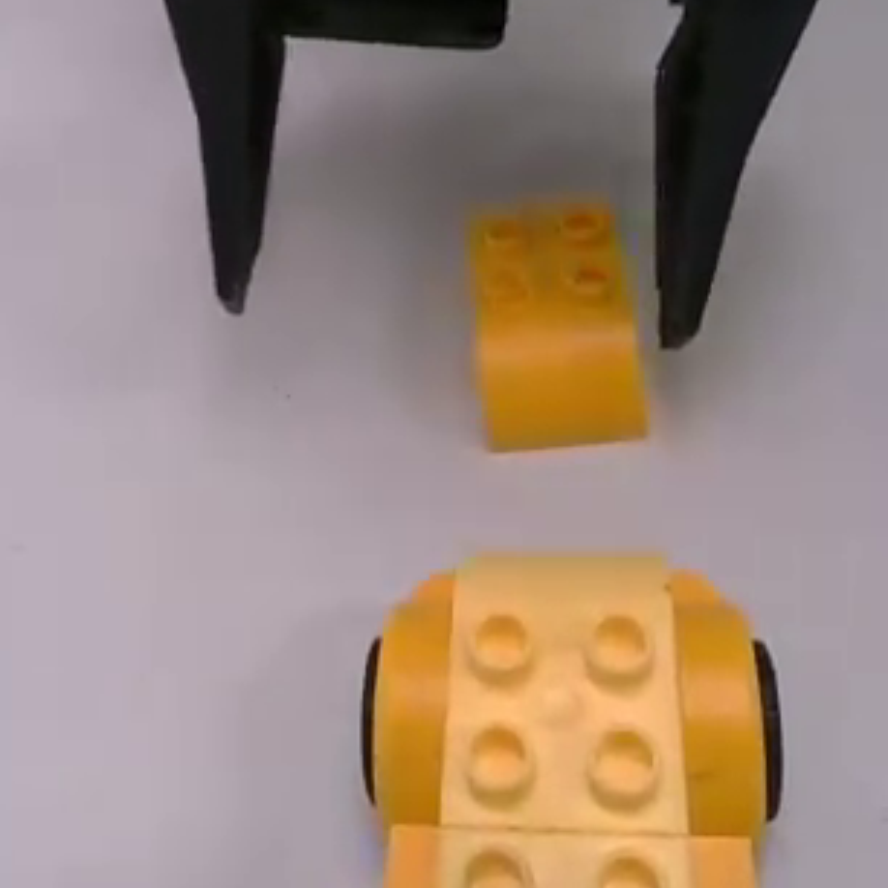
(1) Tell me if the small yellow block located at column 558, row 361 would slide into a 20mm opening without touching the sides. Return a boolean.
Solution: False
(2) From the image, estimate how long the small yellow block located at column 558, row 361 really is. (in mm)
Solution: 53
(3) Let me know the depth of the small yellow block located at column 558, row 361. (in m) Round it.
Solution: 0.22
